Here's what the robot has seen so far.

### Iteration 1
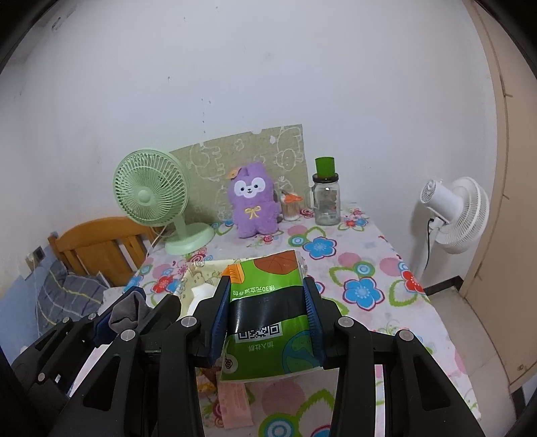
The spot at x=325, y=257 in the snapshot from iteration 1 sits 18 inches from the camera.
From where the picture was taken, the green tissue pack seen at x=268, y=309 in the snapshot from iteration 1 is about 4 inches away.

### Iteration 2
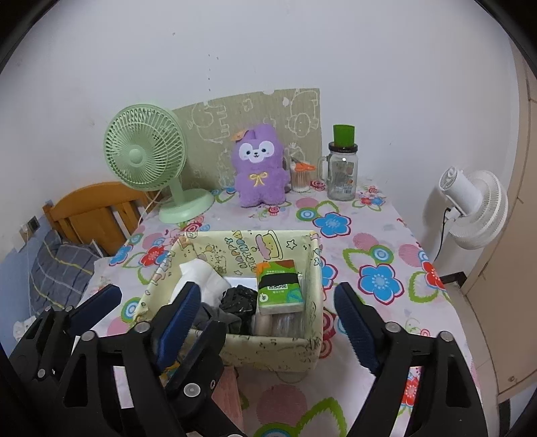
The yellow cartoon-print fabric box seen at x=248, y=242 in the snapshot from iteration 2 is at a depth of 11 inches.

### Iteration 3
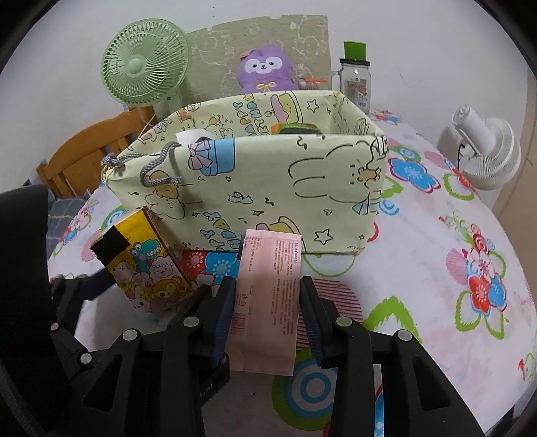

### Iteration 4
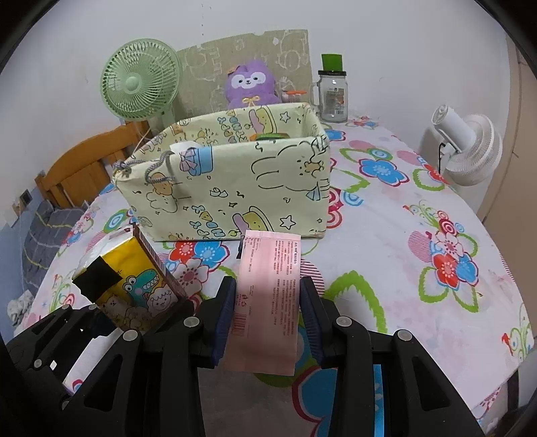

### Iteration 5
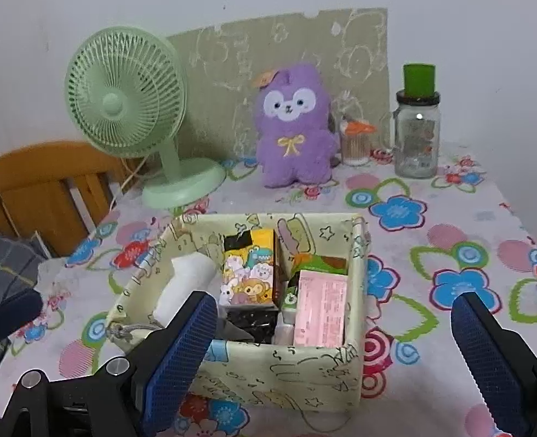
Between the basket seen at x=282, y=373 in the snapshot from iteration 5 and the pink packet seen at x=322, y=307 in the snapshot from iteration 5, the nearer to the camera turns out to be the basket.
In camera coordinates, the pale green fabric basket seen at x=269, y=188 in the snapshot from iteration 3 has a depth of 4 inches.
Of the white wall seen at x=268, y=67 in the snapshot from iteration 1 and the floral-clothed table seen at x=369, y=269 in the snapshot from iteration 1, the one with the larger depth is the white wall.
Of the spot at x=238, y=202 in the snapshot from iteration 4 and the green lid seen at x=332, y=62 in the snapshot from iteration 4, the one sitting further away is the green lid seen at x=332, y=62 in the snapshot from iteration 4.
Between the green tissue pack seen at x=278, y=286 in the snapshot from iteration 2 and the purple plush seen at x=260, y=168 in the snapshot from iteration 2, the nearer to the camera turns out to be the green tissue pack.
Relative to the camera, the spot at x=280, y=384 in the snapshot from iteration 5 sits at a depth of 9 inches.
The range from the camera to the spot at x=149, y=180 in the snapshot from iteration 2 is 16 inches.
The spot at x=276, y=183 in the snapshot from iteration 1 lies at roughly 26 inches from the camera.
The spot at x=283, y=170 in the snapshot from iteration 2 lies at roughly 20 inches from the camera.
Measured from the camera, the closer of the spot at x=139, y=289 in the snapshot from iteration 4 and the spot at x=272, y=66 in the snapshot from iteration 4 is the spot at x=139, y=289 in the snapshot from iteration 4.
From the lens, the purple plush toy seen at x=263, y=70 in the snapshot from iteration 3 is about 15 inches away.
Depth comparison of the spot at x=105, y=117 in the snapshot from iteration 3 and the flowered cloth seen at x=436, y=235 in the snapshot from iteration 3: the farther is the spot at x=105, y=117 in the snapshot from iteration 3.
